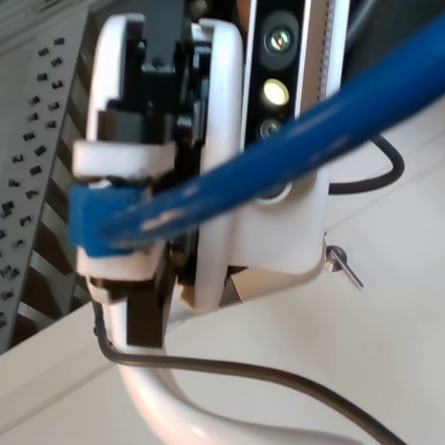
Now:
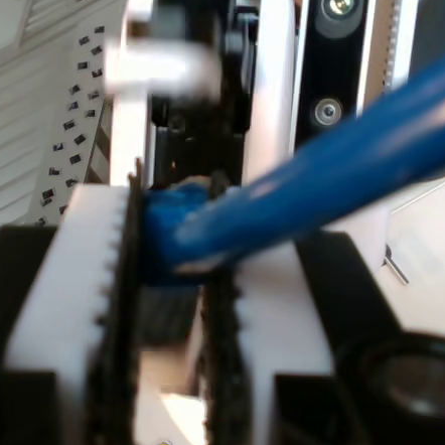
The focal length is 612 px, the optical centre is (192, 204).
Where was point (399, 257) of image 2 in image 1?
[353, 262]
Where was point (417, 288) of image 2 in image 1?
[371, 292]
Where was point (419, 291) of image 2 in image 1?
[373, 295]
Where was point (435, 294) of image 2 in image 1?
[388, 297]
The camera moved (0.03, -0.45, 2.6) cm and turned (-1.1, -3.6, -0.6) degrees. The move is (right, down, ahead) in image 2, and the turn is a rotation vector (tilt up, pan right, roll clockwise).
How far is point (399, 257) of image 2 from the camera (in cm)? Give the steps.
Same point in image 1: (353, 262)
Lens distortion: small
With the camera's turn undone = (353, 262) rotated by (1.1, 3.6, 0.6) degrees = (394, 253)
Disparity in x = 394 - 399 = -5 px, too small to triangulate
Depth: about 131.7 cm
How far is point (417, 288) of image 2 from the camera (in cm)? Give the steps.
Same point in image 1: (371, 292)
Lens distortion: small
With the camera's turn undone = (371, 292) rotated by (1.1, 3.6, 0.6) degrees = (412, 284)
Disparity in x = 412 - 417 = -5 px, too small to triangulate
Depth: about 129.0 cm
